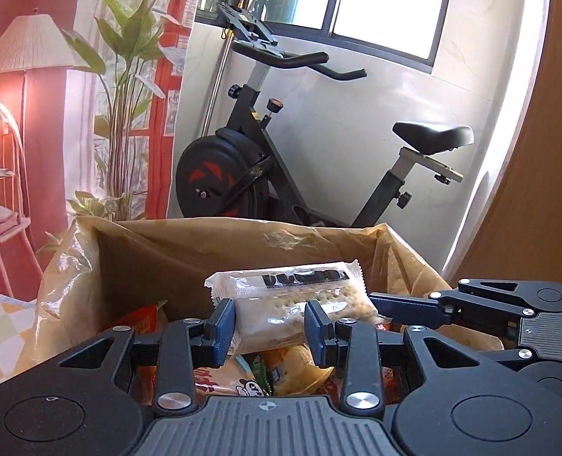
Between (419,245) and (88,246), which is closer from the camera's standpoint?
(88,246)

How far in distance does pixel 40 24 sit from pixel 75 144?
1.035ft

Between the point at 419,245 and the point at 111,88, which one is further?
the point at 419,245

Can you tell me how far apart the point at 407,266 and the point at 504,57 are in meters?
1.039

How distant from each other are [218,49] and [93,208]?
952 mm

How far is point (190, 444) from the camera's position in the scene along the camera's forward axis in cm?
4.6

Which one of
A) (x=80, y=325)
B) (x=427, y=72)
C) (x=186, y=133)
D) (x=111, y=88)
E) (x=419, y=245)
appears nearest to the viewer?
(x=80, y=325)

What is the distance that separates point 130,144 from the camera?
0.798m

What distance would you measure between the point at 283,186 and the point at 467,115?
0.711 metres

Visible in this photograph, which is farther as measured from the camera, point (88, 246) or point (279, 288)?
point (88, 246)

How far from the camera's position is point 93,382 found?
59 mm

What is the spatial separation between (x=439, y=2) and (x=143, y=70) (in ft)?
3.682

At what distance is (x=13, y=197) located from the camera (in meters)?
0.527

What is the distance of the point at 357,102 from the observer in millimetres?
1136

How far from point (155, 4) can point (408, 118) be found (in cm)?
90.4

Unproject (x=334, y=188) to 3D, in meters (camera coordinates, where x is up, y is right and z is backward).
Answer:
(0.163, 0.220, -1.306)

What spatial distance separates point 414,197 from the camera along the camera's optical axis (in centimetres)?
111.9

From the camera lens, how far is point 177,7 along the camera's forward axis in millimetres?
685

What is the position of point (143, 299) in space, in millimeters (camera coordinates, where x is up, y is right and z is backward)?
(-65, -124, -267)

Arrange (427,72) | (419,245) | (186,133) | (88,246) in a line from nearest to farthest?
(88,246), (427,72), (419,245), (186,133)

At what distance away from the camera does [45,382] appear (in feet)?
0.176

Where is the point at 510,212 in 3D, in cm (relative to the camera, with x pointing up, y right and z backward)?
(3.0, 42.9, -48.5)

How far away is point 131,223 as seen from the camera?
9.65 inches
